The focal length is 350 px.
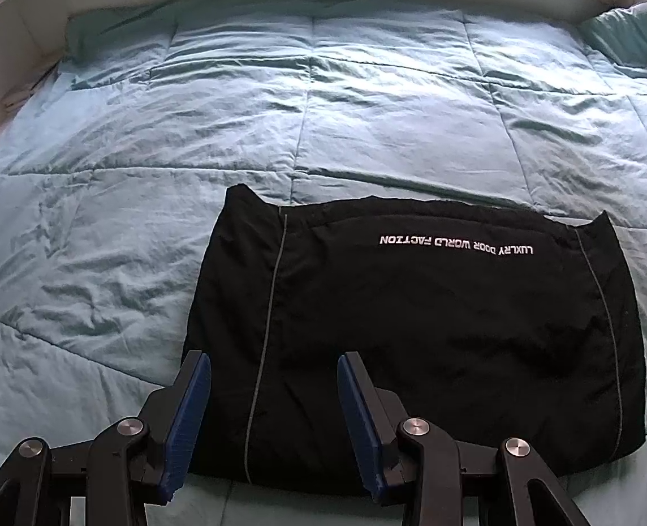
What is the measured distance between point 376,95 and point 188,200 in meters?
0.386

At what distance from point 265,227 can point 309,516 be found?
31.7cm

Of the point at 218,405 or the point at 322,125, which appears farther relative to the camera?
the point at 322,125

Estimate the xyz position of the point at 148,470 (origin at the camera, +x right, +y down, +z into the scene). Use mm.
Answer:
(-39, 48, 62)

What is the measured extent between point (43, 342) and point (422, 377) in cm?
49.2

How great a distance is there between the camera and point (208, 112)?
22.45 inches

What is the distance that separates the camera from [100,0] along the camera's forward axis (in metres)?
0.673

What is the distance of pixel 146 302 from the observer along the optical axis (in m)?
0.397

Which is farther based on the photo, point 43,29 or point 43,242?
point 43,29

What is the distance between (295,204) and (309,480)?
0.354m

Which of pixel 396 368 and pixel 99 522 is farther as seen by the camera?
pixel 396 368

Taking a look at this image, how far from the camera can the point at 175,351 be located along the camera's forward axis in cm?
36.5

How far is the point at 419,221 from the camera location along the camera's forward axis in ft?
1.198

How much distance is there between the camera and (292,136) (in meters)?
0.541

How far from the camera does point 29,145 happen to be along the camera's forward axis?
565 mm

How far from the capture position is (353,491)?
0.268m

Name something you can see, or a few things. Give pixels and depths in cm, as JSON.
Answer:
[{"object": "bed", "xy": [170, 164], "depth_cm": 51.4}, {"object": "black garment", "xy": [420, 334], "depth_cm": 30.7}]

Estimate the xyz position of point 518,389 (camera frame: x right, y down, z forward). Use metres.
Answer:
(0.190, 0.118, 0.281)
